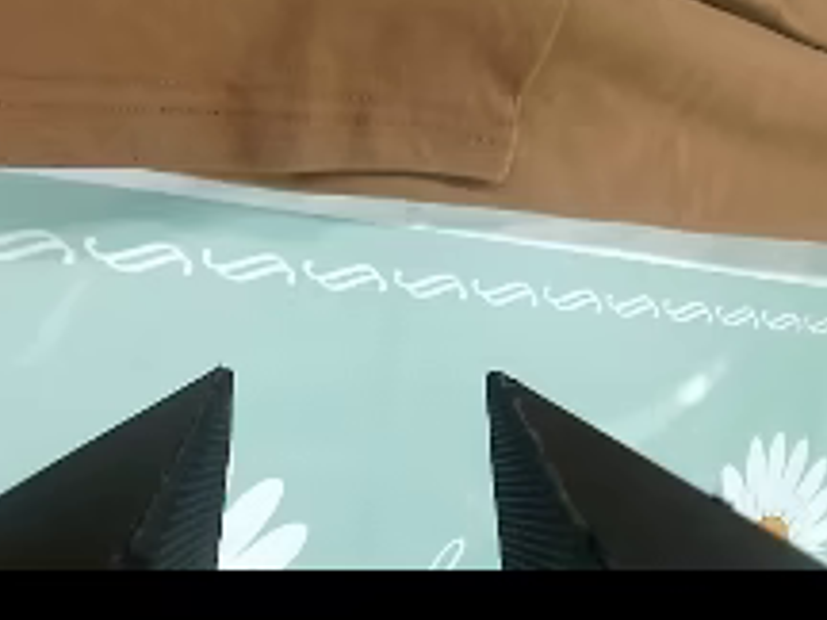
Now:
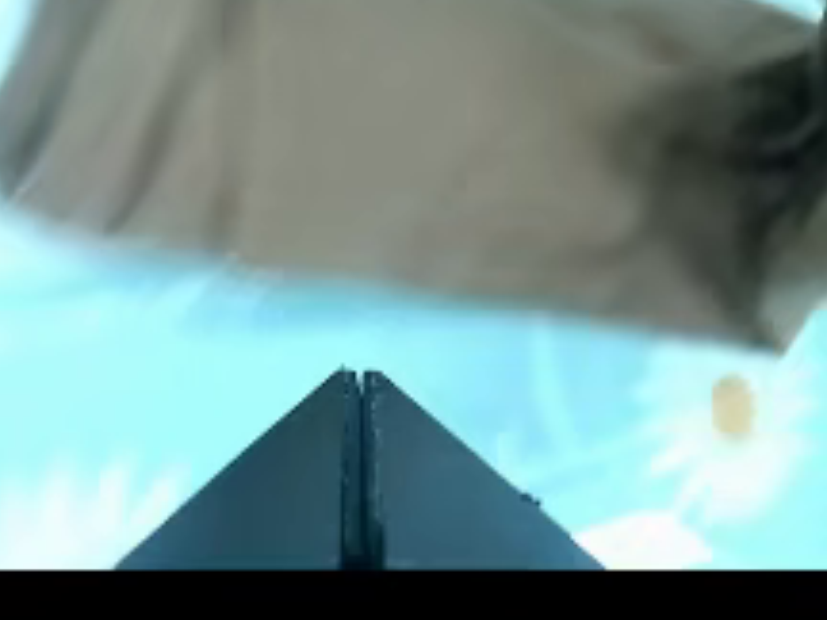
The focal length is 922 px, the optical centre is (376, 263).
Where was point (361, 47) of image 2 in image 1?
[553, 85]
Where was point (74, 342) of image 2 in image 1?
[208, 304]
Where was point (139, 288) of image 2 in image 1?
[289, 264]
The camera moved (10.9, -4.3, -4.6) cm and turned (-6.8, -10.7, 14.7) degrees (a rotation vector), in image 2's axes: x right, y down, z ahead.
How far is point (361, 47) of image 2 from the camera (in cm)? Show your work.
Match in image 1: (553, 85)
Lens distortion: small
With the camera's turn undone = (553, 85) rotated by (6.8, 10.7, -14.7) degrees = (677, -110)
Shift in x = 677 - 361 = 316 px
Pixels from centre = 677 - 376 = 301 px
Depth = (focal length × move right - pixels from centre × move ahead) / shift = (922 × 10.9 - 301 × (-4.6)) / 316 = (10049.8 - (-1384.6)) / 316 = 11434.4 / 316 = 36.2 cm
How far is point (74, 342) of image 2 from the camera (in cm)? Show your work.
Match in image 1: (208, 304)
Lens distortion: small
With the camera's turn undone = (208, 304) rotated by (6.8, 10.7, -14.7) degrees = (382, 214)
Shift in x = 382 - 74 = 308 px
Pixels from centre = 382 - 376 = 6 px
Depth = (focal length × move right - pixels from centre × move ahead) / shift = (922 × 10.9 - 6 × (-4.6)) / 308 = (10049.8 - (-27.6)) / 308 = 10077.4 / 308 = 32.7 cm
